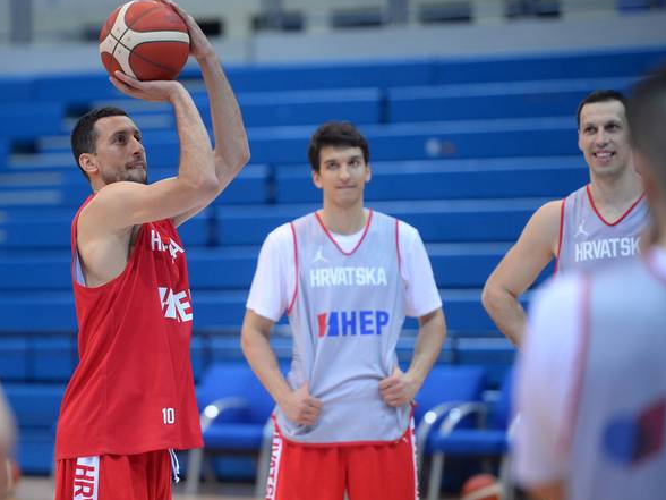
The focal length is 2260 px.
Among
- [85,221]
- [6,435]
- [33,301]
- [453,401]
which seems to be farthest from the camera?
[33,301]

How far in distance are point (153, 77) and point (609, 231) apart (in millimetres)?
1738

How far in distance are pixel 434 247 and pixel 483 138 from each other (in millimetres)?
1692

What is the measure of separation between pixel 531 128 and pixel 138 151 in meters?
12.8

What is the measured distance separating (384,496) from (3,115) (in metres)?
16.4

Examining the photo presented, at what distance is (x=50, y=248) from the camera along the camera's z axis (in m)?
21.5

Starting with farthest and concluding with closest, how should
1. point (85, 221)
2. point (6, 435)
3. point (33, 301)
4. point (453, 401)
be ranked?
point (33, 301) > point (453, 401) > point (85, 221) > point (6, 435)

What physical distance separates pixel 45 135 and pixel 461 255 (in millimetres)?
6732

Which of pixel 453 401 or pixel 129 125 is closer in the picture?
pixel 129 125

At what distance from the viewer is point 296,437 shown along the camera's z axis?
864 cm

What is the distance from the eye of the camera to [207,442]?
53.0 feet

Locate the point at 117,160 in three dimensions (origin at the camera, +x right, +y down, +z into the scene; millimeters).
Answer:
(-757, -314, 7922)

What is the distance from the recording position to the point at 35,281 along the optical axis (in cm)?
2084

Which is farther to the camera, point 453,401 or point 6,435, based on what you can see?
point 453,401

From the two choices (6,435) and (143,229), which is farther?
(143,229)

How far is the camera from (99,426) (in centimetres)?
735

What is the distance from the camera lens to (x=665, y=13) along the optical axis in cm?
2149

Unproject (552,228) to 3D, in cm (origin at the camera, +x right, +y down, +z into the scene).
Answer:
(81, -8, 838)

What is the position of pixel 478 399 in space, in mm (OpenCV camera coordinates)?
(1054, 1083, 16342)

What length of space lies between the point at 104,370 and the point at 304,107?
1493 cm

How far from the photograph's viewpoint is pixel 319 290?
8.87 meters

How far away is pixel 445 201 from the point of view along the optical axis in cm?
2028

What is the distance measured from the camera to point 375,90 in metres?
22.3
